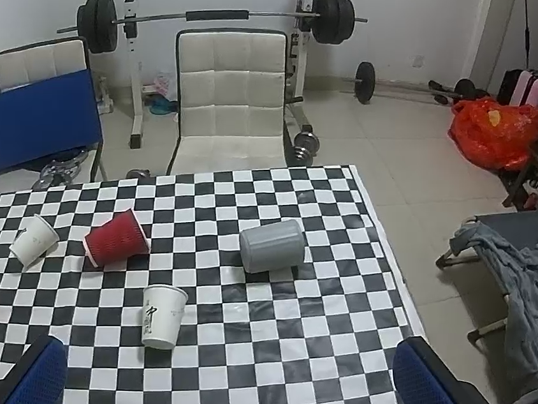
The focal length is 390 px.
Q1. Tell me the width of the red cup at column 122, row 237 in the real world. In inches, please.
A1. ~3.0 in

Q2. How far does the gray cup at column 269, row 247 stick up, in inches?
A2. ~3.4 in

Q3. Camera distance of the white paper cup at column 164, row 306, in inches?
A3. ~24.0 in

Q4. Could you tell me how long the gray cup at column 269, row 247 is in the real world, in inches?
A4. ~4.5 in

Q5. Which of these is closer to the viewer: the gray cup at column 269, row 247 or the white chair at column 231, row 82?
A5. the gray cup

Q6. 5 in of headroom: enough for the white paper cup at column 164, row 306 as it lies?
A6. yep

